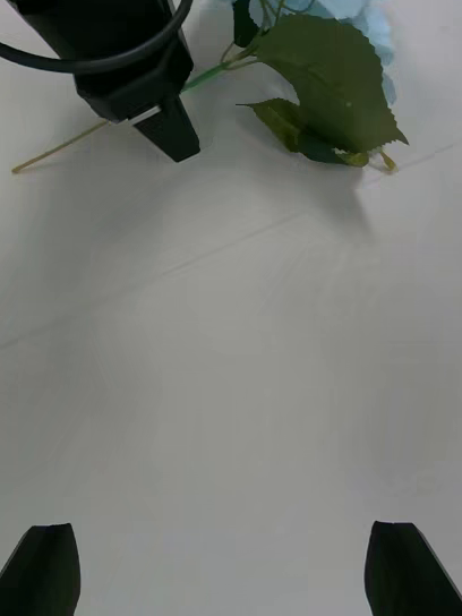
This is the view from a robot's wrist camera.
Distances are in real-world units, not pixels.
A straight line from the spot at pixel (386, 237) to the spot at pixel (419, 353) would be 77 mm long.
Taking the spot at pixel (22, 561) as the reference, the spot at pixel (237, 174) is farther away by 222 mm.
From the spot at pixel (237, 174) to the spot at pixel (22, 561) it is 270 mm.
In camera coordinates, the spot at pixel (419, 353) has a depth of 262 mm.
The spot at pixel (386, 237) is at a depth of 288 mm.
